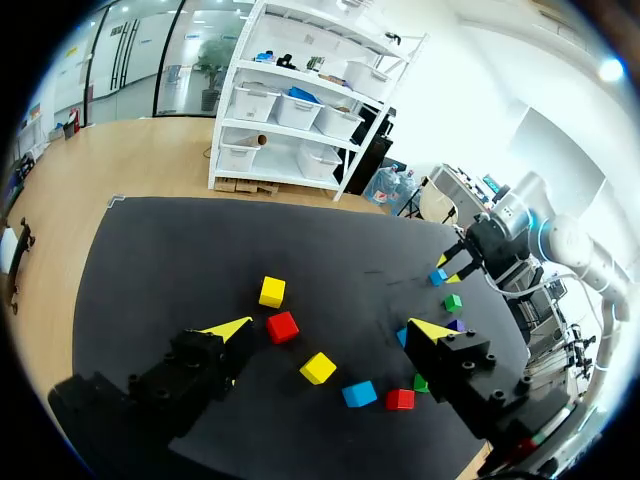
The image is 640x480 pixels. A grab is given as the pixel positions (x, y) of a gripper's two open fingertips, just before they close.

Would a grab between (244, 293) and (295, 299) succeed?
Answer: Yes

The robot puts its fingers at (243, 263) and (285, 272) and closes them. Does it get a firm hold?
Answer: No

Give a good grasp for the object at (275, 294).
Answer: [[253, 291], [287, 299]]

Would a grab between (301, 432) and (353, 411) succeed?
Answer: No

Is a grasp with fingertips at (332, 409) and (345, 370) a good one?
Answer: No

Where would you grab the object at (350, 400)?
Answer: [[350, 414], [362, 376]]

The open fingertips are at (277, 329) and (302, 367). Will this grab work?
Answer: No

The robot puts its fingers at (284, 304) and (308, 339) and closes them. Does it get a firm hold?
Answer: No

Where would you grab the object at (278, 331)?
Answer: [[261, 336], [296, 324]]

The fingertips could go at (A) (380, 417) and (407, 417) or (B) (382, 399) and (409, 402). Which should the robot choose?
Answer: B

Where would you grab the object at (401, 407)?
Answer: [[382, 417], [408, 385]]

